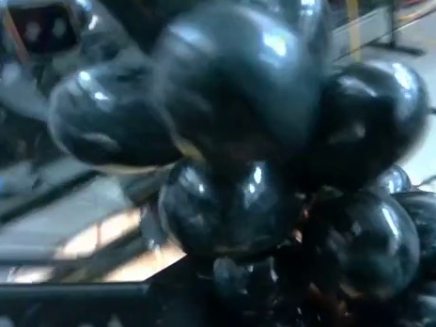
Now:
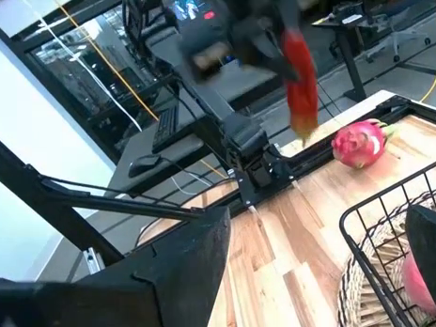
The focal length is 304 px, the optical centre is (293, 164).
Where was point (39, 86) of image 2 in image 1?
out of view
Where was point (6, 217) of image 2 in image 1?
out of view
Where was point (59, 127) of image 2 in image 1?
out of view
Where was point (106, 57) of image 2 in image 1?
out of view
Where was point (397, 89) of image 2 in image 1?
hidden
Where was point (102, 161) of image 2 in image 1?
out of view
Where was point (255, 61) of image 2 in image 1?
moved
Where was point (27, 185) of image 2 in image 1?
out of view
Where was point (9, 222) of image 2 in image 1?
out of view
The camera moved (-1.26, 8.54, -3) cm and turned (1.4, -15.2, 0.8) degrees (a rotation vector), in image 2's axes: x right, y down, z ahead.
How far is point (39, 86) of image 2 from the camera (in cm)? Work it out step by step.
Same point in image 1: out of view, so can't triangulate
Depth ≈ 292.7 cm
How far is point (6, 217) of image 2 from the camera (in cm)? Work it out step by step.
Same point in image 1: out of view, so can't triangulate
Depth ≈ 254.3 cm
